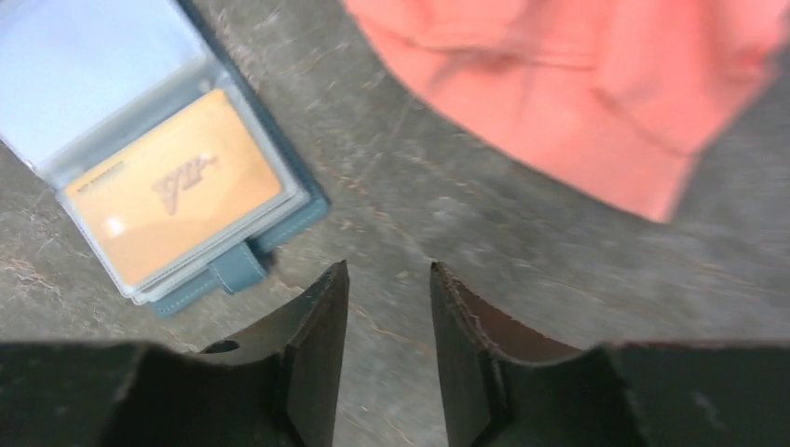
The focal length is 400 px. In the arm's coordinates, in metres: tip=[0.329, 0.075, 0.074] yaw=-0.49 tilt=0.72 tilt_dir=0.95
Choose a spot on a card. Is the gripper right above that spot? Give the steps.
Card: at (190, 177)
Going straight down, the gripper lands at: (377, 238)
Error right in the picture: about -0.084 m
Error up in the picture: about 0.032 m
Picture right, in the arm's axes = (cos(yaw), sin(yaw)) = (cos(-0.49), sin(-0.49)) = (0.882, -0.471)
Picture up, in the arm's axes = (-sin(yaw), cos(yaw)) = (0.471, 0.882)
Move = error right * picture right + error up * picture up = -0.084 * (0.882, -0.471) + 0.032 * (0.471, 0.882) = (-0.059, 0.068) m
Goal = tip + move = (0.329, 0.075) + (-0.059, 0.068) = (0.270, 0.143) m
Distance to move = sqrt((-0.059)^2 + 0.068^2) = 0.090 m
Lined up (within 0.02 m)? 0.090 >= 0.02, so no
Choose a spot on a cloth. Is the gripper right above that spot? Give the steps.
Cloth: at (599, 86)
Going straight down, the gripper lands at: (377, 238)
Error right in the picture: about 0.103 m
Error up in the picture: about 0.073 m
Picture right, in the arm's axes = (cos(yaw), sin(yaw)) = (cos(-0.49), sin(-0.49)) = (0.882, -0.471)
Picture up, in the arm's axes = (-sin(yaw), cos(yaw)) = (0.471, 0.882)
Move = error right * picture right + error up * picture up = 0.103 * (0.882, -0.471) + 0.073 * (0.471, 0.882) = (0.125, 0.016) m
Goal = tip + move = (0.329, 0.075) + (0.125, 0.016) = (0.454, 0.091) m
Distance to move = sqrt(0.125^2 + 0.016^2) = 0.126 m
Lined up (within 0.02 m)? 0.126 >= 0.02, so no
